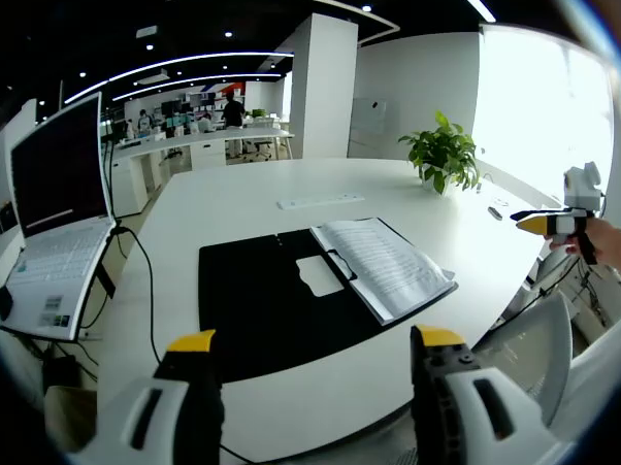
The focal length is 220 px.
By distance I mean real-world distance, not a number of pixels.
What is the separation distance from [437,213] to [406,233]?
0.813 feet

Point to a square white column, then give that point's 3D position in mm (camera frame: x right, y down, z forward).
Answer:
(321, 84), at (137, -2000, 2428)

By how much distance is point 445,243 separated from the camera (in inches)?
20.44

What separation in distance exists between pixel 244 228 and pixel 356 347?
0.39 meters

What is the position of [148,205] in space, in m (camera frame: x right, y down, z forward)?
(-2.157, -0.355, 2.276)

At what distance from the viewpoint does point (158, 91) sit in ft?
13.48

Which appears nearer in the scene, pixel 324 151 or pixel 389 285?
pixel 389 285

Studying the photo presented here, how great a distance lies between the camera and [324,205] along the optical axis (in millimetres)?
676

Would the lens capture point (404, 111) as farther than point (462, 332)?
Yes

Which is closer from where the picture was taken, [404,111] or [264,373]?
[264,373]

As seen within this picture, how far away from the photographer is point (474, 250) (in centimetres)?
50.0

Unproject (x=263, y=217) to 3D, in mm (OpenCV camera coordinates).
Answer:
(-131, -43, 594)

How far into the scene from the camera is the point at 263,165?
42.04 inches

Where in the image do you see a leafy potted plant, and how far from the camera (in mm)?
[443,156], 756 mm

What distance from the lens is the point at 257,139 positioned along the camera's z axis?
377.1cm

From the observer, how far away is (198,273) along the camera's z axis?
0.39 meters

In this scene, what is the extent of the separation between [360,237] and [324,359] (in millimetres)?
309

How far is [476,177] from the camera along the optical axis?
2.585ft

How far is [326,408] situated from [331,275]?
245mm
